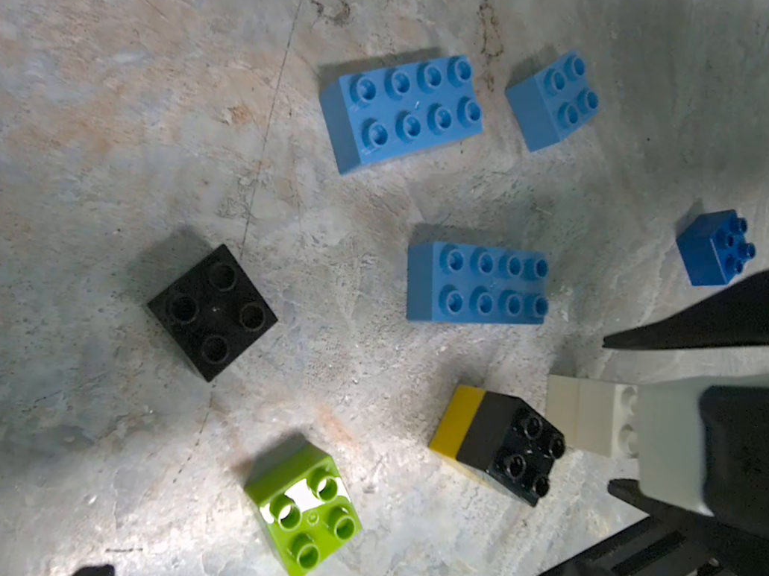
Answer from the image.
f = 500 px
Prompt: If you stood facing the lens, would the long blue brick at (402, 112) be on your right compared to the darker blue square brick at (714, 247)?
(A) no
(B) yes
Response: (B)

Prompt: So that the arms' paths don't cross, which object should the left-hand arm in the image handle, the darker blue square brick at (714, 247) or the long blue brick at (402, 112)?
(A) the long blue brick
(B) the darker blue square brick
Response: (A)

Prompt: If a reach ended at the pale blue square brick at (553, 100) instead of the lone black brick at (210, 310), which way must the arm go to fix it, left or right?
(A) right
(B) left
Response: (B)

Prompt: Mirror the photo across its vertical centre line. From the pale blue square brick at (553, 100), which way is the lime brick at (305, 518) now, right or left?
(A) right
(B) left
Response: (A)

